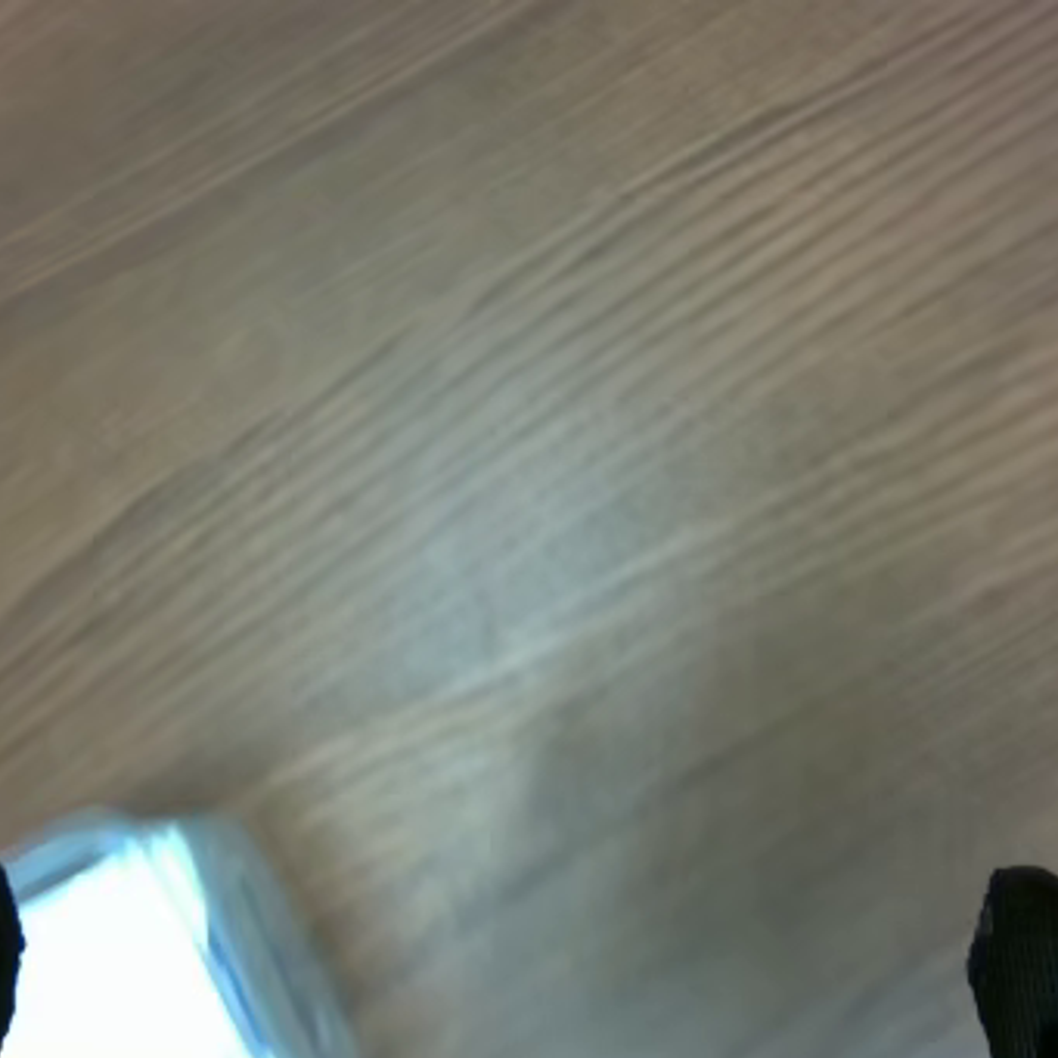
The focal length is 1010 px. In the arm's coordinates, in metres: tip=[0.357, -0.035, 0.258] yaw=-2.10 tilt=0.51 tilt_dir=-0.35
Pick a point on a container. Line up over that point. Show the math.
Container: at (259, 963)
Spot straight below the gripper: (558, 705)
Gap right in the picture ≈ -0.109 m
Gap up in the picture ≈ -0.096 m
Picture right, in the arm's axes = (cos(yaw), sin(yaw)) = (cos(-2.10), sin(-2.10)) = (-0.505, -0.863)
Picture up, in the arm's axes = (-sin(yaw), cos(yaw)) = (0.863, -0.505)
Move = gap right × picture right + gap up × picture up = -0.109 × (-0.505, -0.863) + (-0.096) × (0.863, -0.505) = (-0.028, 0.143) m
Goal = tip + move = (0.357, -0.035) + (-0.028, 0.143) = (0.329, 0.108) m
Length of the move = √((-0.028)² + 0.143²) = 0.146 m
Lined up before the move (within 0.02 m)? 0.146 ≥ 0.02, so no
